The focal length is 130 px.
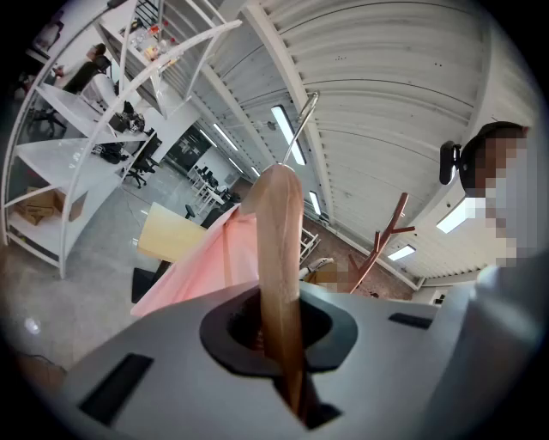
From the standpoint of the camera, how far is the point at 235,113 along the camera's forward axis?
262.7 cm

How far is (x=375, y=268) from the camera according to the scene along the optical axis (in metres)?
3.505

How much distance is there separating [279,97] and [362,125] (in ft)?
4.644

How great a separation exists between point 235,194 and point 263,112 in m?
3.814

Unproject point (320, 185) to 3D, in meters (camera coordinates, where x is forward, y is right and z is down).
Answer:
(3.367, 1.265, -0.863)

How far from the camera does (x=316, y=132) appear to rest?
187.8 cm

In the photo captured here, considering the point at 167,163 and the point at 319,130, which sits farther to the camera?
the point at 167,163

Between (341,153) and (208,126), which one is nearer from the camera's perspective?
(341,153)

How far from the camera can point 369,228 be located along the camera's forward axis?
3.245 m

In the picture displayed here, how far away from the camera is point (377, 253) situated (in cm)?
42.1

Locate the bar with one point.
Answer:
(280, 232)

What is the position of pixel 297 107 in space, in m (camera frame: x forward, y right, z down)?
(1.509, 0.331, -1.545)

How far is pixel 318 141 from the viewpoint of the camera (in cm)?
202.9

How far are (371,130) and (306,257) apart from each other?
13.856 ft

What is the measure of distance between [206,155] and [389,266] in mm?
7765

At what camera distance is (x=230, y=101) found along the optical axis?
7.765 feet

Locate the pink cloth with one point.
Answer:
(207, 259)

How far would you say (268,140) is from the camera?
326.5 cm

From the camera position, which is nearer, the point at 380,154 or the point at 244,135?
the point at 380,154
